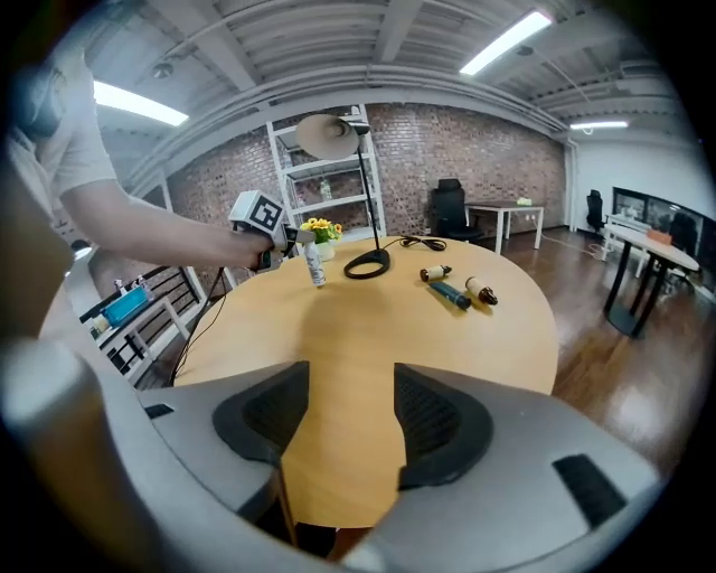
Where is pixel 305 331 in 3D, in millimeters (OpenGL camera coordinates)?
(-94, -100, -310)

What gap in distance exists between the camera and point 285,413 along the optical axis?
0.065m

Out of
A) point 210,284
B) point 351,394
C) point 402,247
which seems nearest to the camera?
point 351,394

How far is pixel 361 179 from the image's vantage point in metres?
2.161

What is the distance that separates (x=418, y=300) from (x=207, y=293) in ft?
12.005

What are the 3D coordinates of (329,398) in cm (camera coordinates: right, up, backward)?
(-3.1, -14.6, -18.1)

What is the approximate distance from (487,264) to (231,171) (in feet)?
10.054

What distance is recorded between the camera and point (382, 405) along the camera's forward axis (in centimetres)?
16.2

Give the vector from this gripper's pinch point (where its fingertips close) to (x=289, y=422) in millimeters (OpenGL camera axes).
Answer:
(-25, -17, 41)

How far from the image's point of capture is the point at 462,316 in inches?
10.22

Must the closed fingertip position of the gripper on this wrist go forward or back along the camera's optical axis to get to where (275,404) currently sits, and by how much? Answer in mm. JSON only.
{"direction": "back", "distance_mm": 48}

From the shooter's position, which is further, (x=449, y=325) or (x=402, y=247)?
(x=402, y=247)

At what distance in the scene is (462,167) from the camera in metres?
2.152

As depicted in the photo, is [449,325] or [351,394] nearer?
[351,394]

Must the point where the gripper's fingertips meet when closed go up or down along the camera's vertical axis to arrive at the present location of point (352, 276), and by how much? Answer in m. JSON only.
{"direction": "up", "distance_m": 0.062}

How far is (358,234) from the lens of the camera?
202.6cm

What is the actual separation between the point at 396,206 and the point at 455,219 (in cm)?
87.1

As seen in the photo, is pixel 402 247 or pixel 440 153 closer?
pixel 402 247

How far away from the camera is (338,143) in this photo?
37.0 cm

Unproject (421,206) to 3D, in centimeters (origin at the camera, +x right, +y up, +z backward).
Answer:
(101.6, 112.7, -237.2)

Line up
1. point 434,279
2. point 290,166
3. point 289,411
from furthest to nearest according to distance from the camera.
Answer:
1. point 290,166
2. point 434,279
3. point 289,411

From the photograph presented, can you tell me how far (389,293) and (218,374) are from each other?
382 millimetres

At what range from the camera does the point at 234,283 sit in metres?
1.817

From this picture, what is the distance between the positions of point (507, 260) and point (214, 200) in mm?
3281

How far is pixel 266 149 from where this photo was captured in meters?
1.861

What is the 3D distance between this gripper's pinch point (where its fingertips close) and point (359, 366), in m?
0.132

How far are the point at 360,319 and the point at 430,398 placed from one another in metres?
0.256
